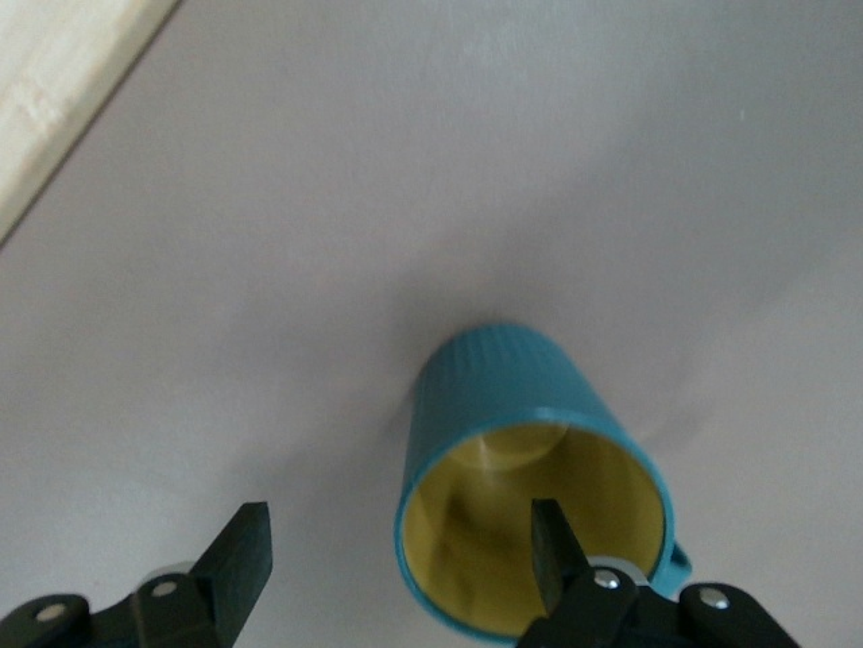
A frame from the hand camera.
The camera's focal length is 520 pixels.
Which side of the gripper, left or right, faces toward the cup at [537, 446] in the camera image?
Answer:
right
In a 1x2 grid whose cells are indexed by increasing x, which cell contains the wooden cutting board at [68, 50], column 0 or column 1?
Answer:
column 0
